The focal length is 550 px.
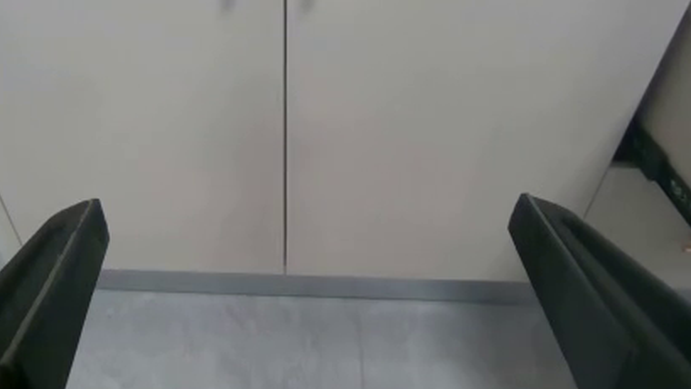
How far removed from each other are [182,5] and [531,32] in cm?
38.0

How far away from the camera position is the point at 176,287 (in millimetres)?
962

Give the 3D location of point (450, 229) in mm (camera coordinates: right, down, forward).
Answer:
(150, 53, 832)

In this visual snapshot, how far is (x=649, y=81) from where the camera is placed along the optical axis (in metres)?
0.688

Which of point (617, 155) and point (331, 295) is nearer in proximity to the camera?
point (617, 155)

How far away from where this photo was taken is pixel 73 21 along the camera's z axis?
1.939 feet

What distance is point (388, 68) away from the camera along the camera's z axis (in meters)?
0.659

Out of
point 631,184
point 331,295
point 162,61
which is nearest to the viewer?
point 162,61

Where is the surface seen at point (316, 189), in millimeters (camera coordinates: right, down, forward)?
(-43, -6, 769)

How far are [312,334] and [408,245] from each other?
0.772ft

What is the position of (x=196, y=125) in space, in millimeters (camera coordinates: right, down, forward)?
(-190, -88, 688)

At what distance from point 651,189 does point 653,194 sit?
0.034 feet

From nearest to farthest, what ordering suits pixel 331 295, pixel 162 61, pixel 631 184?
pixel 162 61 → pixel 631 184 → pixel 331 295

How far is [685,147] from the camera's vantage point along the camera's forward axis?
25.49 inches

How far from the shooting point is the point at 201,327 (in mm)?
917

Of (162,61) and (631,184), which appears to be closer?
(162,61)

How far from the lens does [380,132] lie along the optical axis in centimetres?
71.6

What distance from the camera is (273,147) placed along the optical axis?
2.356 ft

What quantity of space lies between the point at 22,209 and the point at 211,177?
29.1 cm

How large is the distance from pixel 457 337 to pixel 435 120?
424 millimetres

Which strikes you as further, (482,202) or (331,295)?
(331,295)

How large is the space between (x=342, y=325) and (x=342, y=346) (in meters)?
0.041

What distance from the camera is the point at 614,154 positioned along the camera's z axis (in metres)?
0.752
